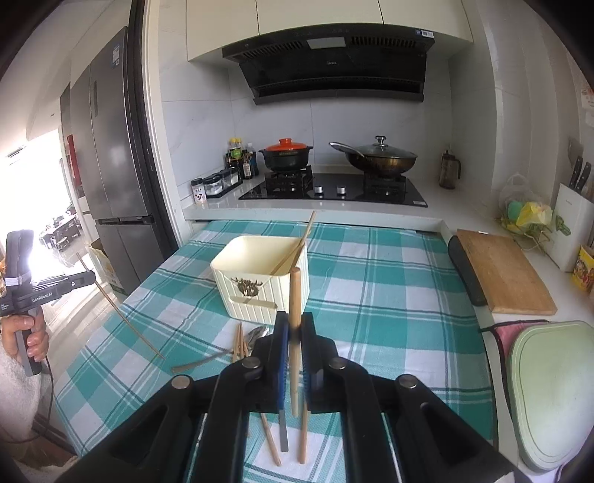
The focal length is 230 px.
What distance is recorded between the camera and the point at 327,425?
255 mm

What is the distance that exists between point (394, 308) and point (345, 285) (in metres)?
0.126

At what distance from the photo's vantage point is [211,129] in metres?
1.017

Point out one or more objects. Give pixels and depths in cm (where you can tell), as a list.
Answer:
- wooden cutting board (501, 274)
- pale green board (553, 390)
- knife block (572, 227)
- fridge (108, 156): 81.9 cm

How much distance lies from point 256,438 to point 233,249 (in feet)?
1.173

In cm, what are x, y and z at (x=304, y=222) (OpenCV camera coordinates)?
(4.0, -11.9, 78.4)

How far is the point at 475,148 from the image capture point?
646 millimetres

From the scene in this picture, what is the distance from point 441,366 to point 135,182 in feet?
4.141

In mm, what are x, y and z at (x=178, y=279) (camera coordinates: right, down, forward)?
(-318, 64, 579)

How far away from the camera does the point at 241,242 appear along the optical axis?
0.481 meters

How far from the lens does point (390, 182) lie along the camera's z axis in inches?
32.96

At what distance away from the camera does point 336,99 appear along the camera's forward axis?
982 millimetres

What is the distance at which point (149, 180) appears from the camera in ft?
2.607

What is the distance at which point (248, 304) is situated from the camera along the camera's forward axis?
41.3 cm

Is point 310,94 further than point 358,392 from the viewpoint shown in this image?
Yes

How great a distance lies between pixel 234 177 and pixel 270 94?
49.9 centimetres

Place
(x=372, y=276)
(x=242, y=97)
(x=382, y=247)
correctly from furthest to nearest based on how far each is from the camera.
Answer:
(x=242, y=97) → (x=382, y=247) → (x=372, y=276)

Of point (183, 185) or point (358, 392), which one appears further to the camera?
point (183, 185)
